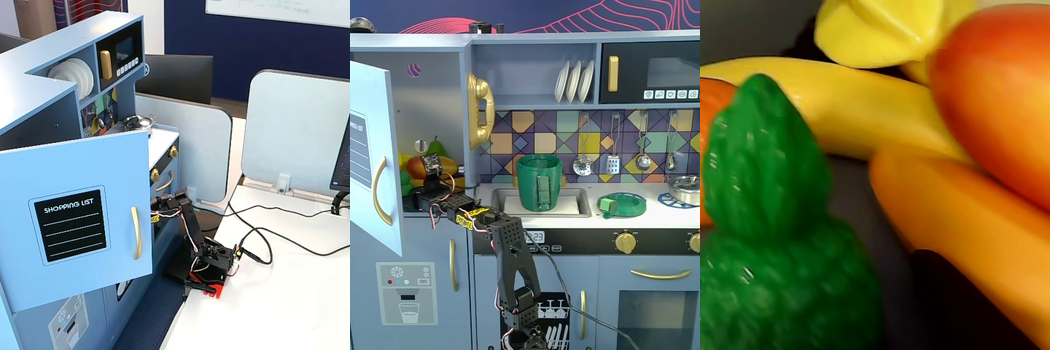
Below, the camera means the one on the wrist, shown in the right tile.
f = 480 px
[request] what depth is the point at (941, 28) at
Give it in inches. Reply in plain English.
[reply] Relative to the camera, the point at (941, 28) sits at a depth of 6.0in.
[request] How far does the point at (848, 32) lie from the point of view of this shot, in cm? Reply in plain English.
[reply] The point at (848, 32) lies at roughly 17.4cm from the camera.
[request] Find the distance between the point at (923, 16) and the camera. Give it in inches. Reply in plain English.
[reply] The depth of the point at (923, 16) is 6.1in.
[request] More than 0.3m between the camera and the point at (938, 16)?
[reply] nope
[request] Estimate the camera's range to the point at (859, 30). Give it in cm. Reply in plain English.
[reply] Looking through the camera, the point at (859, 30) is about 17.1cm away.
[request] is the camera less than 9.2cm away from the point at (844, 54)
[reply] nope
